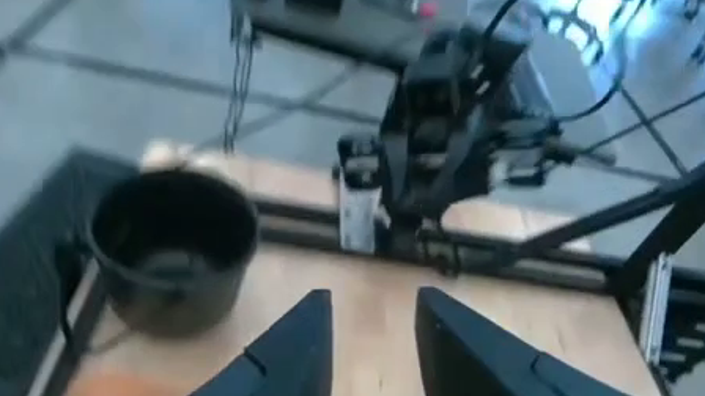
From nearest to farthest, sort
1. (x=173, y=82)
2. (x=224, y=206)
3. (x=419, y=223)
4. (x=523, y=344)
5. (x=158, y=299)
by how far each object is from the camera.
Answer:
(x=523, y=344), (x=158, y=299), (x=224, y=206), (x=419, y=223), (x=173, y=82)

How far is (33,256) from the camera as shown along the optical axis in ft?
2.961

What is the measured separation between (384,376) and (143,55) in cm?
247.3

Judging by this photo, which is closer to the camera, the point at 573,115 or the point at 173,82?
the point at 573,115

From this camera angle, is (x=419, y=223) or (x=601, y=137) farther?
(x=601, y=137)

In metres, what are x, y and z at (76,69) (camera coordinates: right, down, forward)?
(-1.326, -0.615, 2.381)

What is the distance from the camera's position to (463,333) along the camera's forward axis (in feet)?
0.267

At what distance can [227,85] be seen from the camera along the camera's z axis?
8.454 feet

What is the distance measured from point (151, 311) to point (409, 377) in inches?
12.13

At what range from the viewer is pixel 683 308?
80.7 cm

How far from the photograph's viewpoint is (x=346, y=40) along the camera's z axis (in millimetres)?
932

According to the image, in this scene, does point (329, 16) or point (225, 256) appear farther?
point (329, 16)

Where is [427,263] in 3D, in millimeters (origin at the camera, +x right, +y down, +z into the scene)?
(107, 95, 742)

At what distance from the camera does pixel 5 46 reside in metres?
2.386

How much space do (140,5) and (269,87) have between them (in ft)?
3.501

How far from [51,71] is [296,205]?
2.148m

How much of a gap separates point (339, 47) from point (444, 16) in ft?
0.959

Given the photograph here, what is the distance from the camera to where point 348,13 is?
1.003 m

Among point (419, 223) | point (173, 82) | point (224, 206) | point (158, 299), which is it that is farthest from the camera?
point (173, 82)

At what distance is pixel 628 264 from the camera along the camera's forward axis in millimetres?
763

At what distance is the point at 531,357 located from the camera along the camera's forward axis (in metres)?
0.073

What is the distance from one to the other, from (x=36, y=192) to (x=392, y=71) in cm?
75.9

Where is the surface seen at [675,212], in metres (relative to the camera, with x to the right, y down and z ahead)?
(0.426, 0.020, 0.693)
